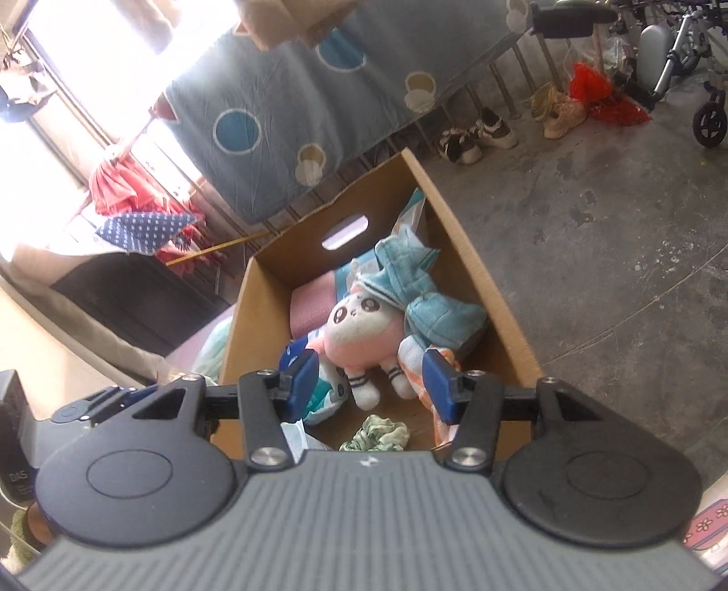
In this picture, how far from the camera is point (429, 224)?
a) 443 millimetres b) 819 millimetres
a) 443 millimetres
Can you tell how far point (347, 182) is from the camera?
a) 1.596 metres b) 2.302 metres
a) 1.596 metres
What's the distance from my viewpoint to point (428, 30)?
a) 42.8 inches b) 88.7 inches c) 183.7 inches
a) 42.8 inches
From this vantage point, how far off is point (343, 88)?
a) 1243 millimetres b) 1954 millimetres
a) 1243 millimetres
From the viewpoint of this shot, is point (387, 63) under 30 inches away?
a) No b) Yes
a) No
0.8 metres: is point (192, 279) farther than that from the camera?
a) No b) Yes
b) Yes
